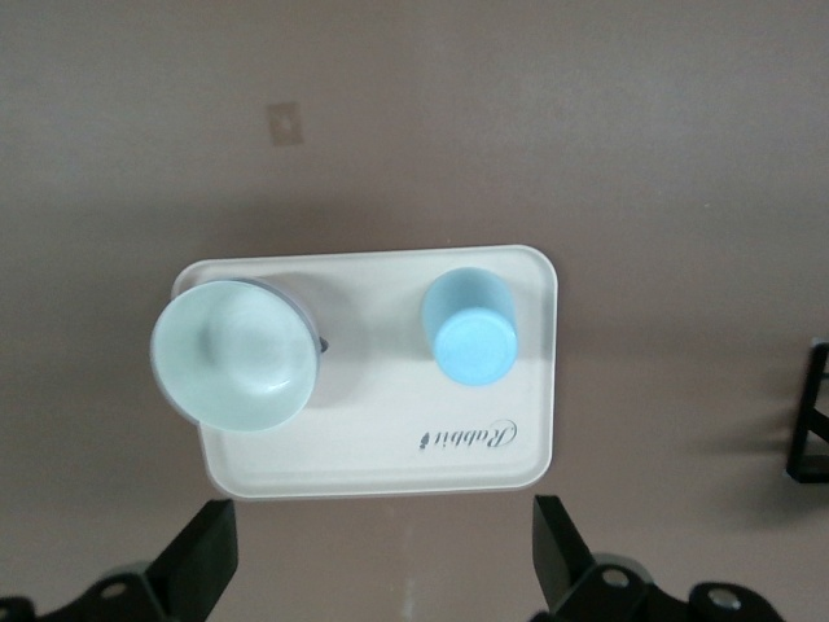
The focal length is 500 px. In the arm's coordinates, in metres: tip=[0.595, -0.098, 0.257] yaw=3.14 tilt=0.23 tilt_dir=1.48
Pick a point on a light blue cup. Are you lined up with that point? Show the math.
Light blue cup: pixel (468, 311)
Where the gripper would land: (411, 293)
Error right in the image ~ 0.040 m
Error up in the image ~ 0.010 m (measured in the arm's xy plane; from this camera angle, the point appears below the landing spot)
Image right, in the arm's axes = (cos(yaw), sin(yaw)) = (cos(3.14), sin(3.14)) = (-1.000, 0.002)
Image up, in the arm's axes = (-sin(yaw), cos(yaw)) = (-0.002, -1.000)
Move = error right * image right + error up * image up = 0.040 * (-1.000, 0.002) + 0.010 * (-0.002, -1.000) = (-0.040, -0.010) m
Goal = tip + move = (0.595, -0.098) + (-0.040, -0.010) = (0.555, -0.108) m
Length of the move = sqrt((-0.040)**2 + (-0.010)**2) = 0.041 m
Lined up (within 0.02 m)? 0.041 >= 0.02, so no
